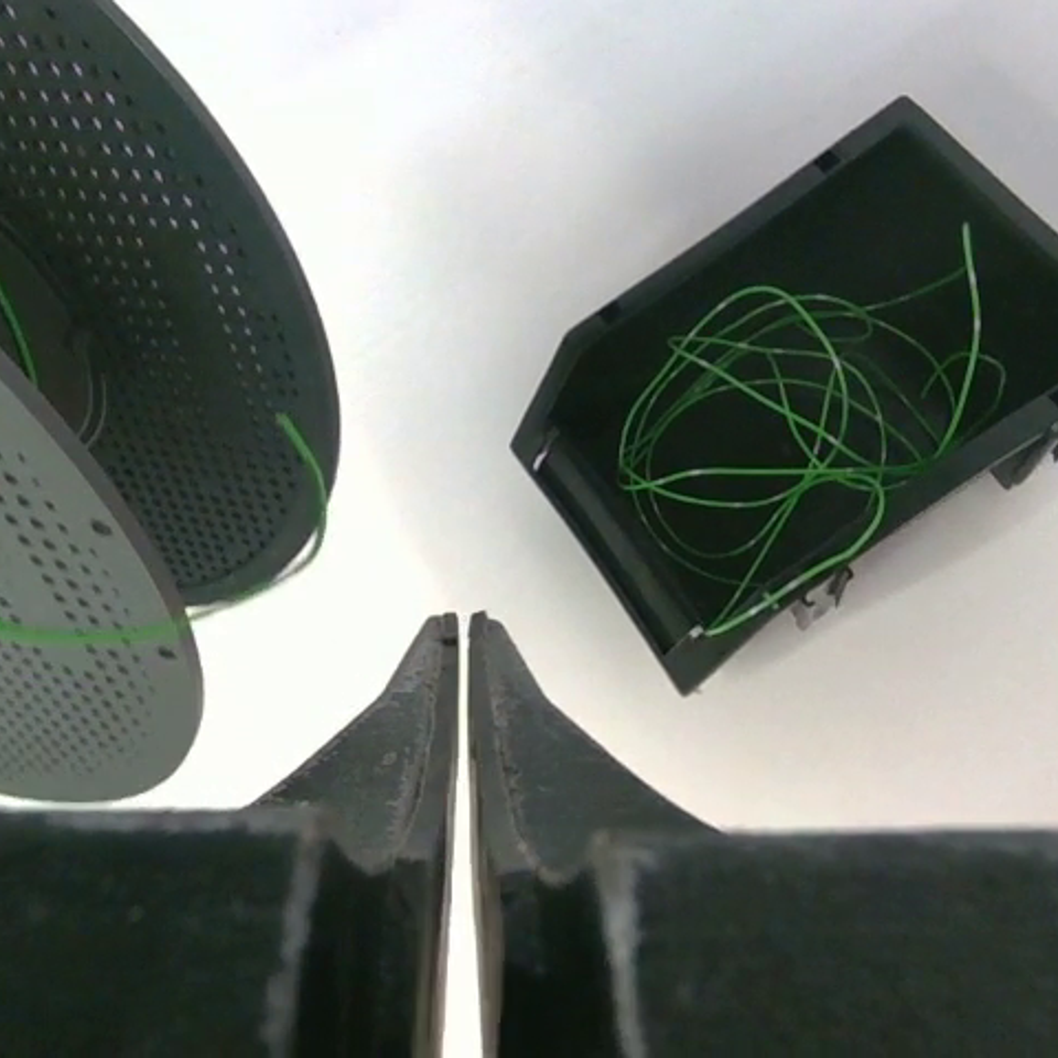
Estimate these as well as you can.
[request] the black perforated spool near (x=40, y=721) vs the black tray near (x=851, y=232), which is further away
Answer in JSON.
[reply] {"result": "black tray"}
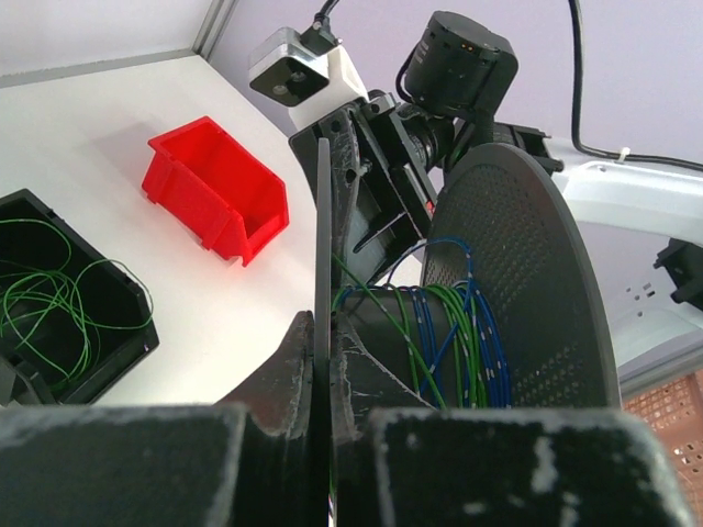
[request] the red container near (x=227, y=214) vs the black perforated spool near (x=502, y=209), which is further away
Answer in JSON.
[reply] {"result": "red container"}
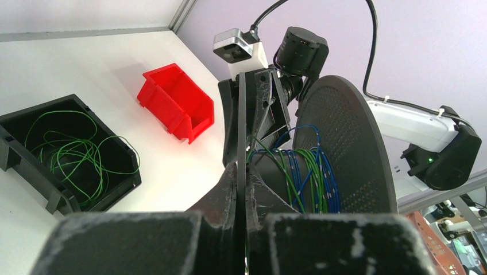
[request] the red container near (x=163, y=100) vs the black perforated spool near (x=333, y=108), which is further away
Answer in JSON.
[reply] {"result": "red container"}
